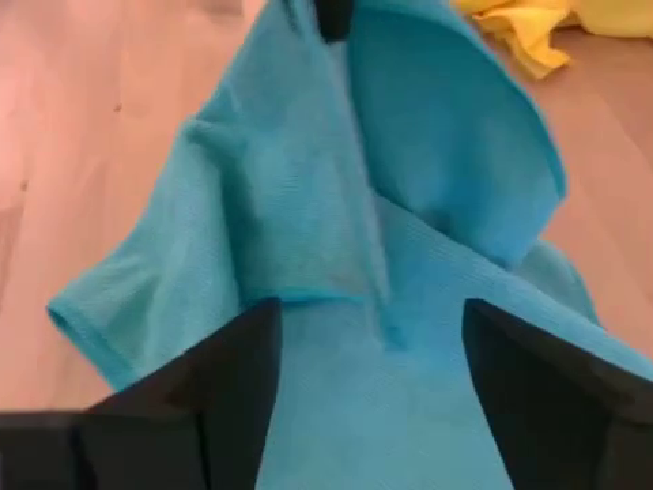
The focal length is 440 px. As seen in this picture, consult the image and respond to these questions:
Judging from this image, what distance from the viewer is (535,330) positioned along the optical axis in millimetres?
81

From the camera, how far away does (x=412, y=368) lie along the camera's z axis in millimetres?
205

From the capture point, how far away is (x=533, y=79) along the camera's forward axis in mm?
300

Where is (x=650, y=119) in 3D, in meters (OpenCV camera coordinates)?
(0.212, -0.082, 0.279)

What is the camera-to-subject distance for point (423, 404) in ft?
0.647

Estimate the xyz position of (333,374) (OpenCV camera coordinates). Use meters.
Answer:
(0.004, 0.060, 0.205)

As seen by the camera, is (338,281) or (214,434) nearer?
(214,434)

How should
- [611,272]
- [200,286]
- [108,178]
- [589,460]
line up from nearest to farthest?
1. [589,460]
2. [200,286]
3. [611,272]
4. [108,178]

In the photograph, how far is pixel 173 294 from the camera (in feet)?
0.671

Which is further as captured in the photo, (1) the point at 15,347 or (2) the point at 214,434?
(1) the point at 15,347

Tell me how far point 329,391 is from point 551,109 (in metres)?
0.231

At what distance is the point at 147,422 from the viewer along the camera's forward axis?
0.051 metres

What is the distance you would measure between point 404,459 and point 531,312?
0.082 m

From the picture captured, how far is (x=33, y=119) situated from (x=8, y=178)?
5.1cm

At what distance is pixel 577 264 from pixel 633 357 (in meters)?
0.061

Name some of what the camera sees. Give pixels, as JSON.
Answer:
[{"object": "towel", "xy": [301, 204]}]

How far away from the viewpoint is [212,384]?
0.221 ft

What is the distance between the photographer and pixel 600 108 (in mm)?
285
